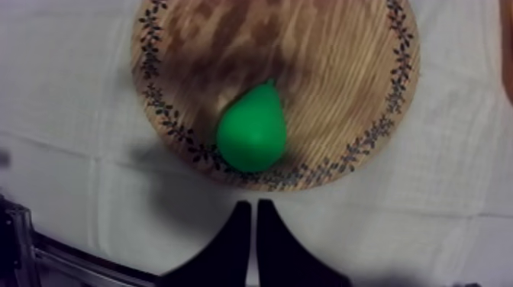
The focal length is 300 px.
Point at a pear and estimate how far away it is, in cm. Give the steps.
Position in the image: (252, 133)
Edges: (237, 100), (271, 165)
Span in the image = √((271 − 237)² + (165 − 100)²) = 73 px
True span ≈ 6.3 cm
Distance = focal length × true span ÷ span in the image = 300 × 6.3 ÷ 73 = 25.9 cm
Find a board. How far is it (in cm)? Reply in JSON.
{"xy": [337, 62], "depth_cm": 28.6}
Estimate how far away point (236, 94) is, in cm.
28.9
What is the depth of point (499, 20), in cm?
28.4
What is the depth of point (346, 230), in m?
0.31
